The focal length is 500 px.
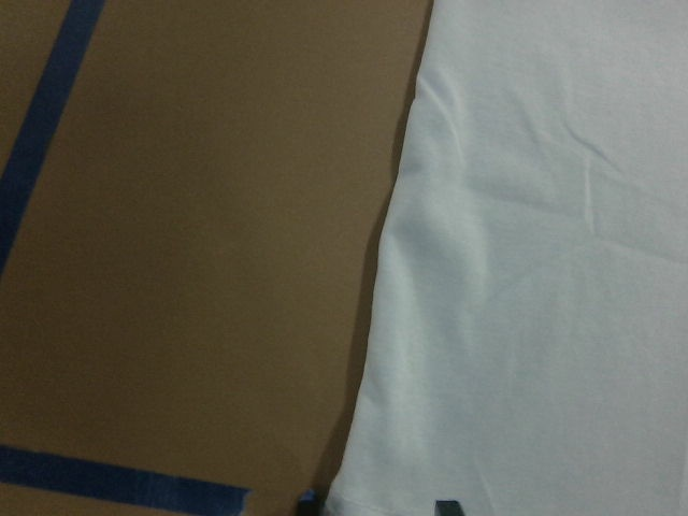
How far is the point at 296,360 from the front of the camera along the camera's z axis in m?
0.171

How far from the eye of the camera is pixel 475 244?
0.629 feet

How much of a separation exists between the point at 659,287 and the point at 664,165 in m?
0.055

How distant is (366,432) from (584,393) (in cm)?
8.7

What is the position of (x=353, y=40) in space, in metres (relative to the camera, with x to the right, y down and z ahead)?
(0.003, -0.086, 0.196)

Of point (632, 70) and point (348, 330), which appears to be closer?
point (348, 330)

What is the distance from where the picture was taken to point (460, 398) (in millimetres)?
180

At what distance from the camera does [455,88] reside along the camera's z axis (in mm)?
202

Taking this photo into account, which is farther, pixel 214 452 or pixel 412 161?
pixel 412 161

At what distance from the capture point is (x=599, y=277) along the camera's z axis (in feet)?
0.659

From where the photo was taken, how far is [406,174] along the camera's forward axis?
0.191 meters

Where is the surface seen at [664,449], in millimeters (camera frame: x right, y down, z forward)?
(125, 74, 194)

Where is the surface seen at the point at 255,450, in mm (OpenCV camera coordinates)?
(-29, 62, 163)

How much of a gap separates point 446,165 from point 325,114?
0.051 meters

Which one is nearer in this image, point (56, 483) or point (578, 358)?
point (56, 483)

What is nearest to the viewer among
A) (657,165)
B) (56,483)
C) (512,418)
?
(56,483)

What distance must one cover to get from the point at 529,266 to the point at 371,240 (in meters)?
0.064

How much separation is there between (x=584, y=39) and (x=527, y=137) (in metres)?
0.058

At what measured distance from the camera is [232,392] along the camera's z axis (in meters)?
0.165

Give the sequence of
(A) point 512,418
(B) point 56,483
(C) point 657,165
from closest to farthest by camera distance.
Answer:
(B) point 56,483 < (A) point 512,418 < (C) point 657,165

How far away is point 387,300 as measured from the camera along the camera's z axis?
18.1 centimetres

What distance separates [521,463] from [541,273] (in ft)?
0.234

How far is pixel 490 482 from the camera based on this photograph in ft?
0.584
